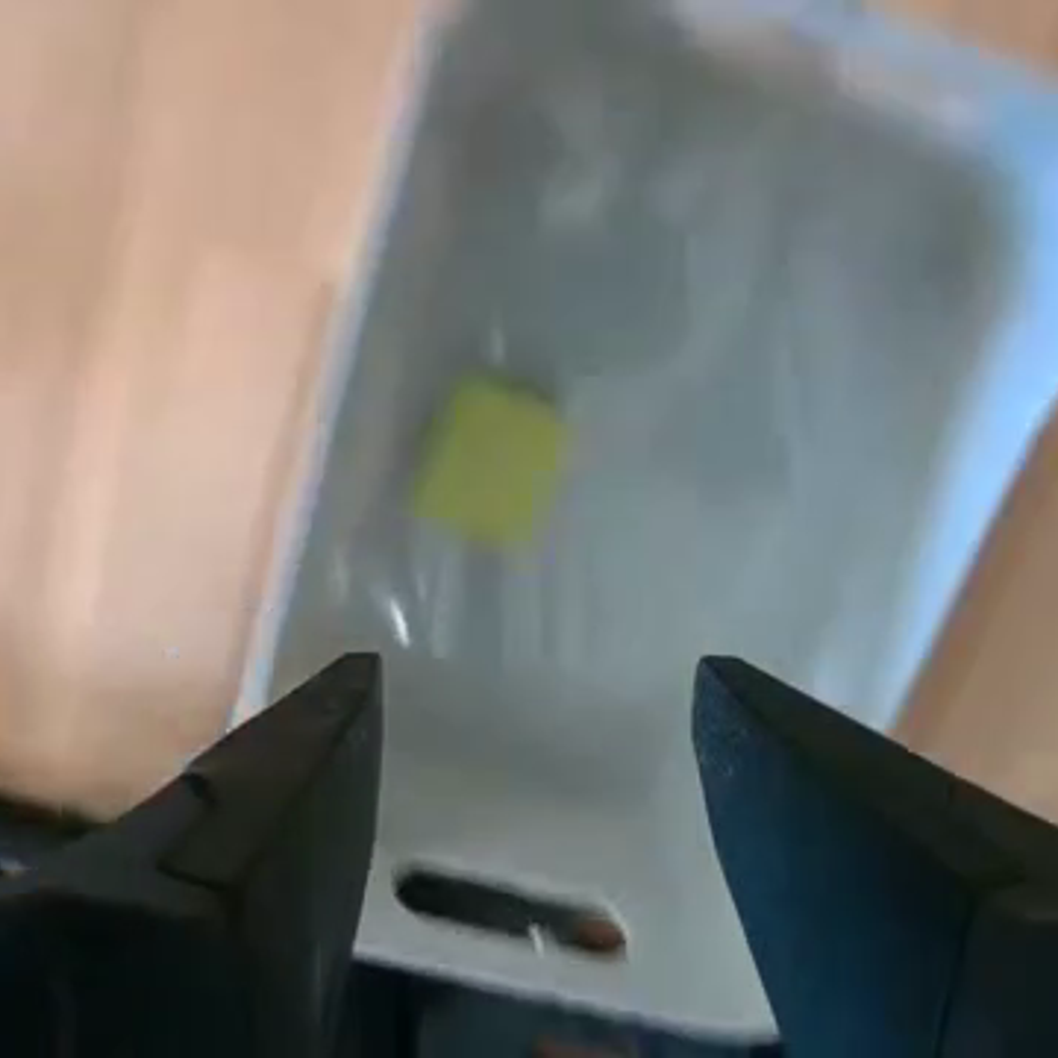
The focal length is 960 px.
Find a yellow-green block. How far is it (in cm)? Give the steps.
Location: (498, 451)
Edge pixels: (468, 539), (520, 392)
Size in pixels = sqrt((520 - 468)^2 + (539 - 392)^2) = 156 px
True size ≈ 3.9 cm
Depth = focal length * true size / size in pixels = 960 * 3.9 / 156 = 24.0 cm
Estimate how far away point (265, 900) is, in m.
0.063
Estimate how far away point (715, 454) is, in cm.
23.4
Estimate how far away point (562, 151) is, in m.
0.215
